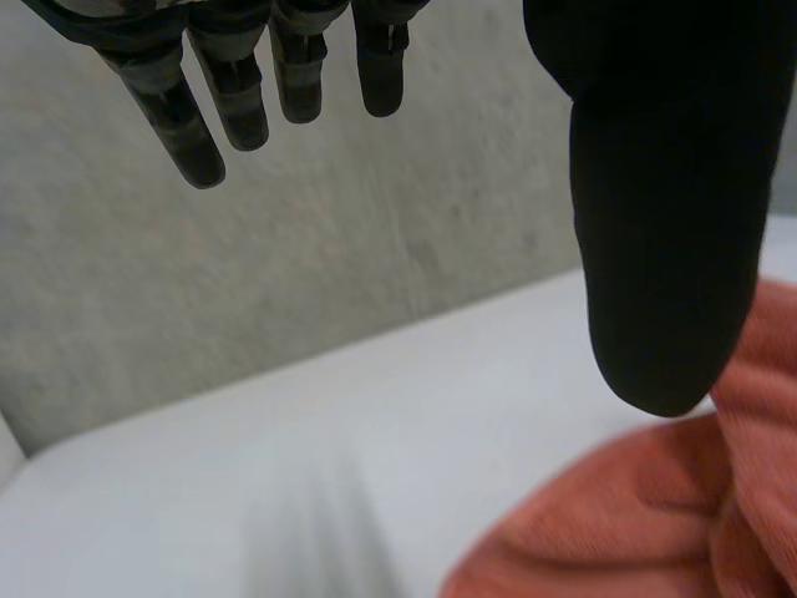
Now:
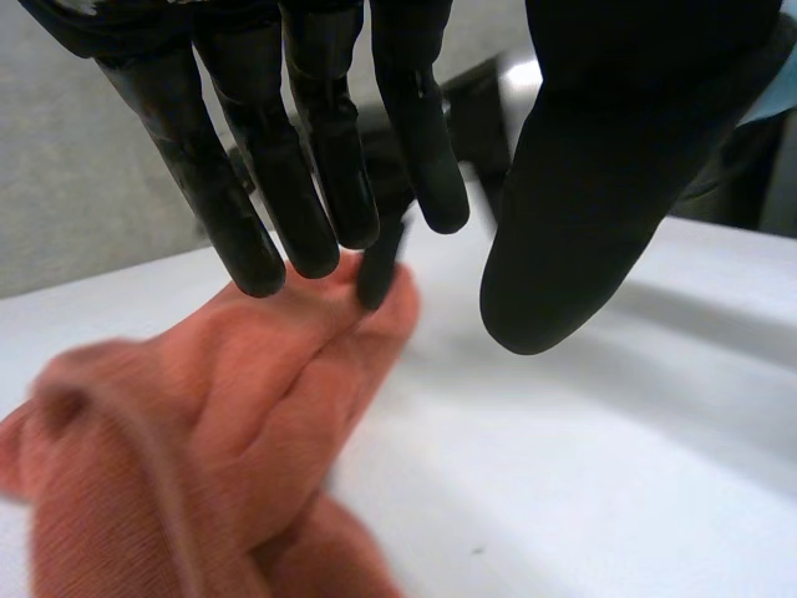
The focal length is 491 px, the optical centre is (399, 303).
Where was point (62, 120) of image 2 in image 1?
[342, 199]
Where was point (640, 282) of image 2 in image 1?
out of view
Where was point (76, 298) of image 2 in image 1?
[352, 365]
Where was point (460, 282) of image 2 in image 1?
out of view
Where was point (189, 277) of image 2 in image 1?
[454, 343]
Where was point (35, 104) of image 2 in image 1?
[322, 187]
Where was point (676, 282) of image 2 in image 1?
out of view
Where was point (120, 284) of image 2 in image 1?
[388, 351]
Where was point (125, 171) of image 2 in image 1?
[390, 240]
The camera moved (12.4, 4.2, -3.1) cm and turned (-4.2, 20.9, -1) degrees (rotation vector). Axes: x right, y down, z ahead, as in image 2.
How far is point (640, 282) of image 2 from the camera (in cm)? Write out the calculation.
Same point in image 1: out of view, so can't triangulate
Depth ≈ 53.4 cm
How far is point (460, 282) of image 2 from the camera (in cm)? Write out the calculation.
Same point in image 1: out of view, so can't triangulate
Depth ≈ 57.2 cm
